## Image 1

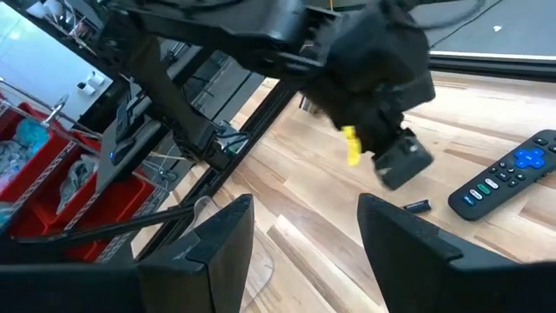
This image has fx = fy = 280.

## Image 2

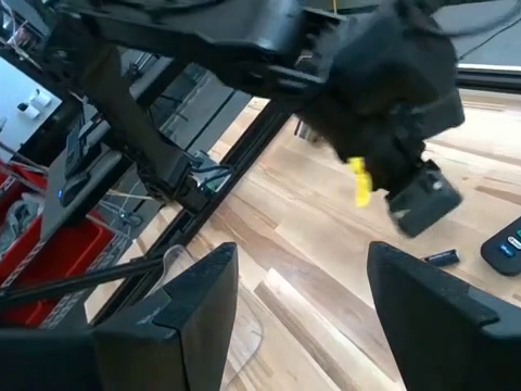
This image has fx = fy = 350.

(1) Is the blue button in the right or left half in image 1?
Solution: right
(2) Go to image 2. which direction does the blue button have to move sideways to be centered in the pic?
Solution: left
